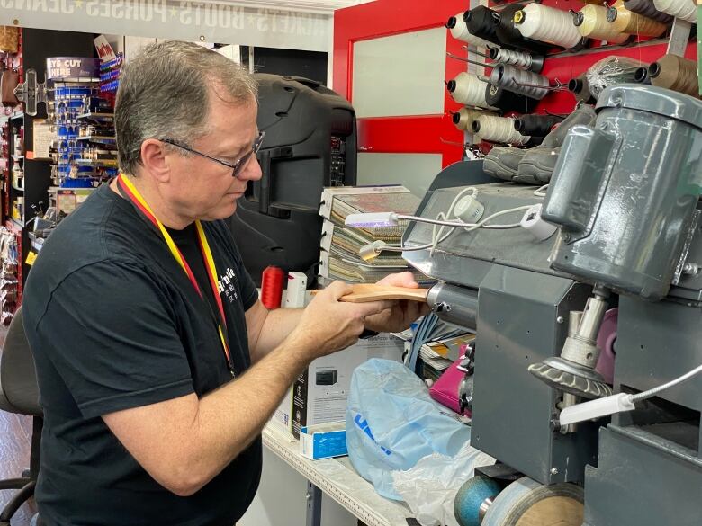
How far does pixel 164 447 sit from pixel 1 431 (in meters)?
4.00

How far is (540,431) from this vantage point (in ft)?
3.80

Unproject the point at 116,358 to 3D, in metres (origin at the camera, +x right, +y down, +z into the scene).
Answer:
(-0.38, 0.15, 1.29)

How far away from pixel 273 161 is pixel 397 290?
1249mm

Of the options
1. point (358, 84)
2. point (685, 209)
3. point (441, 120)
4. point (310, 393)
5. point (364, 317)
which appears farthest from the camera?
point (358, 84)

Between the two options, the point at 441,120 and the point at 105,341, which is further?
the point at 441,120

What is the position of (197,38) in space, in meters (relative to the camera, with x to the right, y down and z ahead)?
(-0.58, -0.85, 3.02)

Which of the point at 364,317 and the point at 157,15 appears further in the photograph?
the point at 157,15

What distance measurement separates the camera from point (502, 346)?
1.22 m

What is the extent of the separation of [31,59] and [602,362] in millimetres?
6410

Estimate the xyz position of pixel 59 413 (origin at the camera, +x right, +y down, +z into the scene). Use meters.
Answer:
(-0.52, 0.27, 1.44)

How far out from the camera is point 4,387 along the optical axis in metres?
3.03

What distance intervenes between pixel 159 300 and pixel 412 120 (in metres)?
1.76

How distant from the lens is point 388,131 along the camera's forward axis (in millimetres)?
3084

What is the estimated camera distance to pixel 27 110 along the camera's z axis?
637 cm

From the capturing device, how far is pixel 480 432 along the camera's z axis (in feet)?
4.22

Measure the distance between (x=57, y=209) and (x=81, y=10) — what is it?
108 inches

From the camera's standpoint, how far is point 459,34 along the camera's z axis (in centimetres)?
231

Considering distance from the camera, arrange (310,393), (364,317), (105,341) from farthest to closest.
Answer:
1. (310,393)
2. (364,317)
3. (105,341)

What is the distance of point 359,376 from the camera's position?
2160 millimetres

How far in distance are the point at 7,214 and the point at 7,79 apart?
1772mm

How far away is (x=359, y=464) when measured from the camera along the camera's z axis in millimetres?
2059
